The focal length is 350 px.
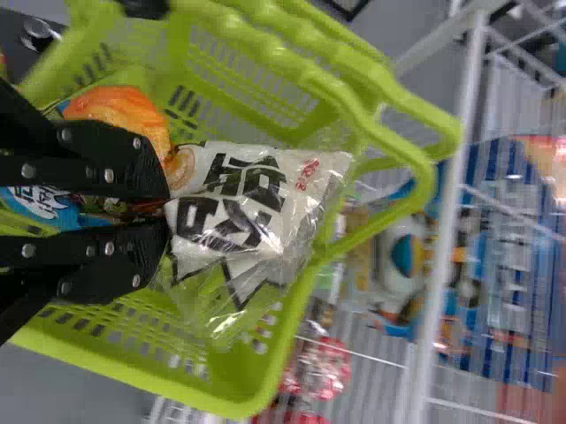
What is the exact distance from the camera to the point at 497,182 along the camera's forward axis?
38.8 centimetres

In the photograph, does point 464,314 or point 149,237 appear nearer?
point 149,237

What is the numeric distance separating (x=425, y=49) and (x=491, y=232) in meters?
0.219

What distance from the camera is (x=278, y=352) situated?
29.9 centimetres

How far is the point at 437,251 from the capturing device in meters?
0.262

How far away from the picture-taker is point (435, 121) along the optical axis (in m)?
0.159

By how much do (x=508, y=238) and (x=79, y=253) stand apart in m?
0.400

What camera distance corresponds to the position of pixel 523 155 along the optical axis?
0.384 meters

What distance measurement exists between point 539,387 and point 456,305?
0.105 m

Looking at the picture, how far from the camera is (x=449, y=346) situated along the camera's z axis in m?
0.388

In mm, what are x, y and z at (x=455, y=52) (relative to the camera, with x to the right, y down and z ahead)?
(893, -841, 1837)

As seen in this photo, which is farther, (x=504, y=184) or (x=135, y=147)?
(x=504, y=184)

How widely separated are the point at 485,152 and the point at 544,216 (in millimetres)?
95

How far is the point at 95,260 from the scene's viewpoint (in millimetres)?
132

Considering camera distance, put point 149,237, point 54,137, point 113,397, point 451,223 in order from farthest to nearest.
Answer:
1. point 113,397
2. point 451,223
3. point 149,237
4. point 54,137

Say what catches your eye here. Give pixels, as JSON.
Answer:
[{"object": "blue package", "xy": [41, 208]}, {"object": "white-and-green snack bag", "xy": [239, 212]}]

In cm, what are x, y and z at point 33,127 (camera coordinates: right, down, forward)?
(-7.8, -2.5, 10.6)

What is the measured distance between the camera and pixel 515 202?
37.6cm
